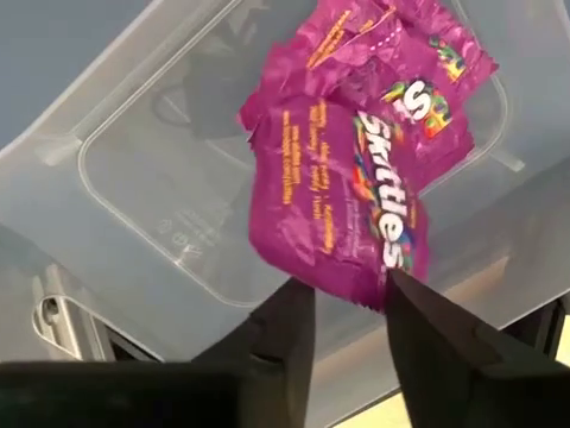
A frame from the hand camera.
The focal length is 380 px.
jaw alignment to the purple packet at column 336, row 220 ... left: 1cm, up: 2cm
